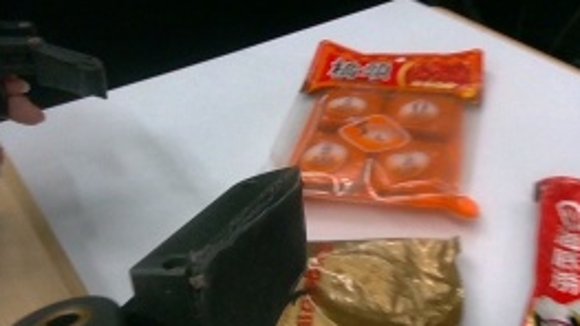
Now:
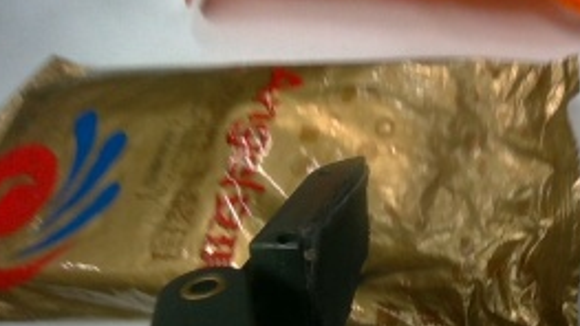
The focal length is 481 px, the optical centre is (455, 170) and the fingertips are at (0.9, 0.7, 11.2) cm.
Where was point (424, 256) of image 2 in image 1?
[395, 323]
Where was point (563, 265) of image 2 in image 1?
[452, 323]
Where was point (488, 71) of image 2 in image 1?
[420, 243]
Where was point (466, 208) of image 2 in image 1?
[412, 303]
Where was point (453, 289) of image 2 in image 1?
out of view
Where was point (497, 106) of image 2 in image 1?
[424, 259]
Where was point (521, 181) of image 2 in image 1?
[436, 292]
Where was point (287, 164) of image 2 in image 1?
[331, 284]
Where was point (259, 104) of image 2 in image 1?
[314, 259]
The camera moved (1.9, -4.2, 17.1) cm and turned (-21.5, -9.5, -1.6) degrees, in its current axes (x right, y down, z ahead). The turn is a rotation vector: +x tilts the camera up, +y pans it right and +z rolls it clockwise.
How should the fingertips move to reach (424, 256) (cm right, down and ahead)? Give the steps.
Match in image 1: (395, 323)
Lens distortion: small
With the camera's turn undone = (395, 323) rotated by (21.5, 9.5, 1.6) degrees = (475, 136)
Shift in y = 136 - 256 = -120 px
Pixels from centre = 136 - 170 = -34 px
Depth = (focal length · move down - pixels from centre · move ahead) / shift = (481 · (-4.2) - (-34) · 17.1) / (-120) = (-2020.2 - (-581.4)) / (-120) = -1438.8 / (-120) = 12.0 cm
Right of the camera = (x - centre x) · depth / focal length = (424 - 455) · 12.0 / 481 = -0.8 cm
Down from the camera = (y - centre y) · depth / focal length = (256 - 170) · 12.0 / 481 = 2.1 cm
Offset = (right, down, depth) - fingertips = (-0.8, 2.1, 12.0) - (0.9, 0.7, 11.2) = (-1.7, 1.4, 0.8) cm
Between the fingers? maybe
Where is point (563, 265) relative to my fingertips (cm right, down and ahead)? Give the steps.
Match in image 1: (452, 323)
Lens distortion: small
With the camera's turn undone = (452, 323) rotated by (21.5, 9.5, 1.6) degrees = (530, 139)
Shift in y = 139 - 265 = -126 px
Pixels from centre = 139 - 170 = -31 px
Depth = (focal length · move down - pixels from centre · move ahead) / shift = (481 · (-4.2) - (-31) · 17.1) / (-126) = (-2020.2 - (-530.1)) / (-126) = -1490.1 / (-126) = 11.8 cm
Right of the camera = (x - centre x) · depth / focal length = (563 - 455) · 11.8 / 481 = 2.6 cm
Down from the camera = (y - centre y) · depth / focal length = (265 - 170) · 11.8 / 481 = 2.3 cm
Offset = (right, down, depth) - fingertips = (2.6, 2.3, 11.8) - (0.9, 0.7, 11.2) = (1.7, 1.6, 0.6) cm
Between the fingers? maybe
